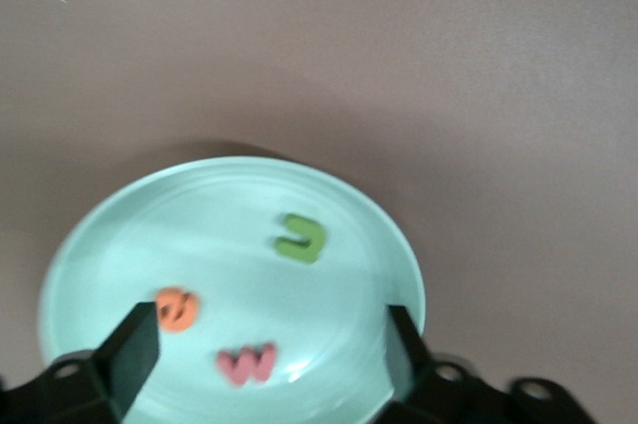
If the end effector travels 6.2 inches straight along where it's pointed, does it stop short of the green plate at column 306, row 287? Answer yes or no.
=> no
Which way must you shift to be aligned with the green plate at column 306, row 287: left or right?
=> For the green plate at column 306, row 287, it's right.
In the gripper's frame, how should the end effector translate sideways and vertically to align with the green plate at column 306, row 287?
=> It's 0.5 inches to the right and 0.8 inches down.
